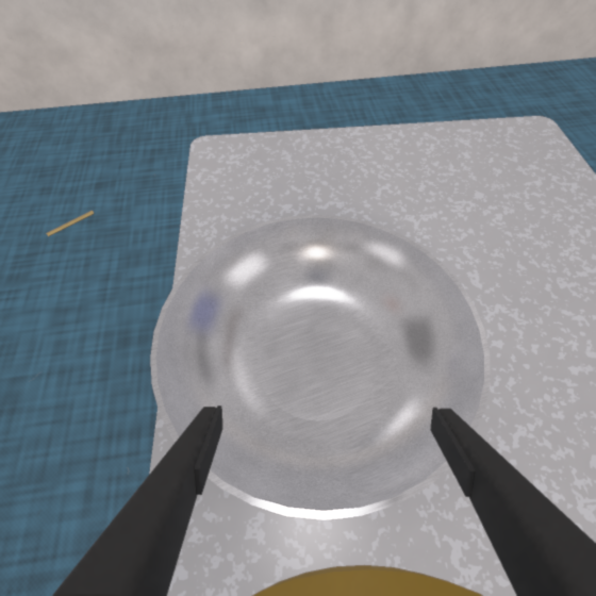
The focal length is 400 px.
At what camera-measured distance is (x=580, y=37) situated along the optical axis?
62.5 cm

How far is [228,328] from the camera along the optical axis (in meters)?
0.27

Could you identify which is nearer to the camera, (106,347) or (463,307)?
(463,307)

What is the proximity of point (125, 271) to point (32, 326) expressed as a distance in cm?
7.3

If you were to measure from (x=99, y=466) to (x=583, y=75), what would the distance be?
623 mm

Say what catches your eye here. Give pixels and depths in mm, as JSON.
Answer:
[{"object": "bowl", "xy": [320, 363], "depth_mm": 258}]

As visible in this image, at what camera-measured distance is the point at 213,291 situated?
265 mm

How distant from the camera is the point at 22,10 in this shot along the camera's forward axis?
1.625 feet

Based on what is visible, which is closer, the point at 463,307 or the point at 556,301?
the point at 463,307

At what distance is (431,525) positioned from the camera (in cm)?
20.9

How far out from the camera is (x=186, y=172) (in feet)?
1.24

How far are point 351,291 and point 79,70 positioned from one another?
54.3cm

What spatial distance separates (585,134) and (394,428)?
1.243 ft

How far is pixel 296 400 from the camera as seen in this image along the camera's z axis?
24.4 cm

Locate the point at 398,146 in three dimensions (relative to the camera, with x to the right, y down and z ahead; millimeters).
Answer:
(99, -150, 393)

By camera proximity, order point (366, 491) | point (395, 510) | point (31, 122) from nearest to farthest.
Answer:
point (366, 491)
point (395, 510)
point (31, 122)

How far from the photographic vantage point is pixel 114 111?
0.44 meters

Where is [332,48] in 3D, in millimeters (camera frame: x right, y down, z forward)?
(51, -366, 585)
